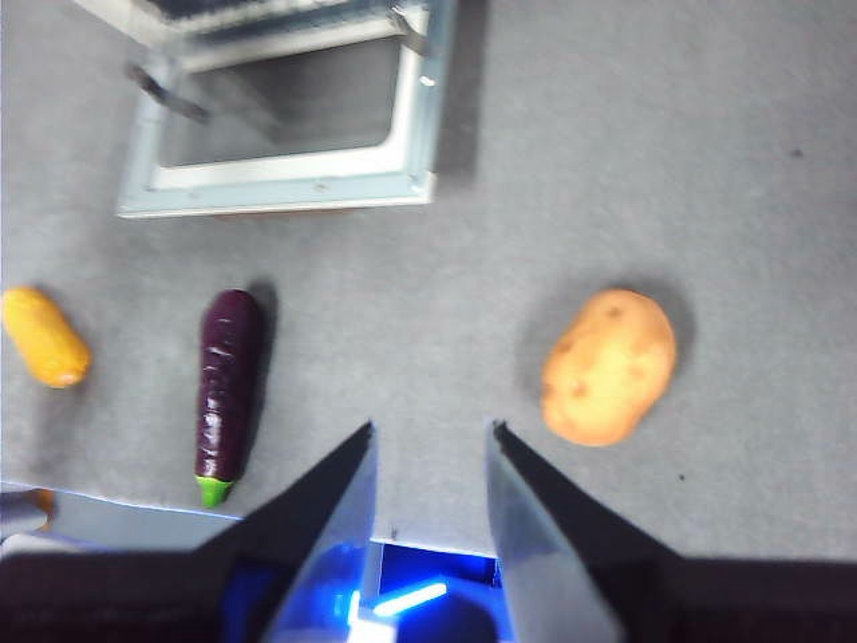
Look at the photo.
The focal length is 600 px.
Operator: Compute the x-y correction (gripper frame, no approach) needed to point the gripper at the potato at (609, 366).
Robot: right by 9.3 centimetres and down by 6.9 centimetres
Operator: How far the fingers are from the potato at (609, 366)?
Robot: 21.4 centimetres
